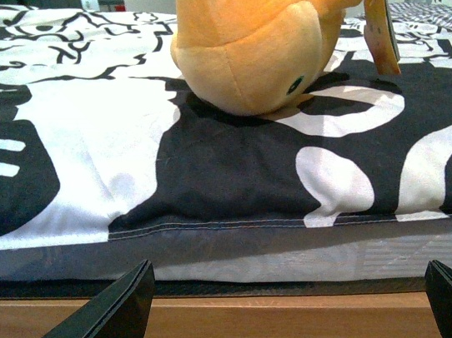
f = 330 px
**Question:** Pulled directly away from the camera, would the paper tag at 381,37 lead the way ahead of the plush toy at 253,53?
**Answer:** Yes

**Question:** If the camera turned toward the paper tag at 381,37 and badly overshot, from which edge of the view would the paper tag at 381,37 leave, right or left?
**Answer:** Left

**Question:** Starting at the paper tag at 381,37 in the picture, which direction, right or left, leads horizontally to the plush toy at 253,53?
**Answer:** Left

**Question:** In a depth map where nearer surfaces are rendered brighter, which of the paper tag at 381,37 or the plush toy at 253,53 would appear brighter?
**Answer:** The plush toy

